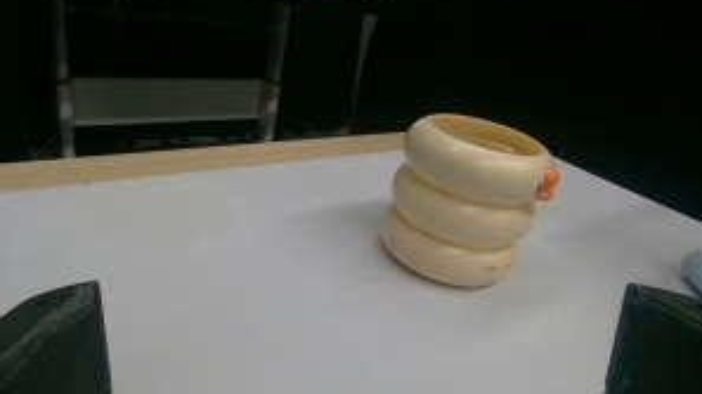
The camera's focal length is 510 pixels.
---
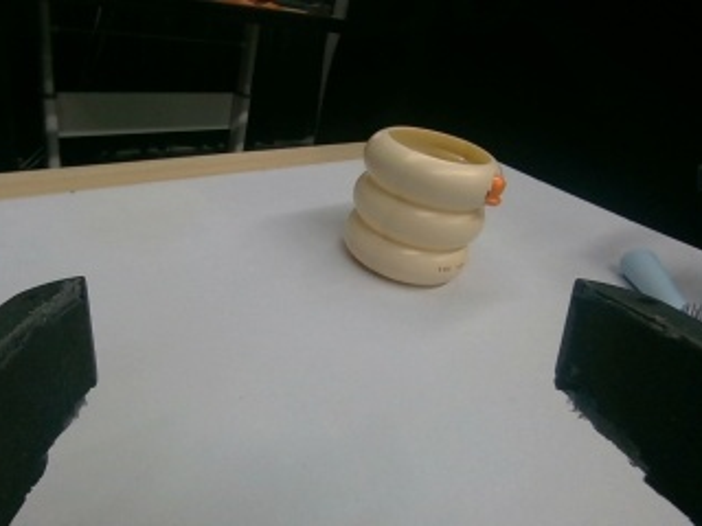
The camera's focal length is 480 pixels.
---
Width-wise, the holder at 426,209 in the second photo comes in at 10 centimeters.
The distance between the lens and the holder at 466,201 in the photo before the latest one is 33 centimeters.
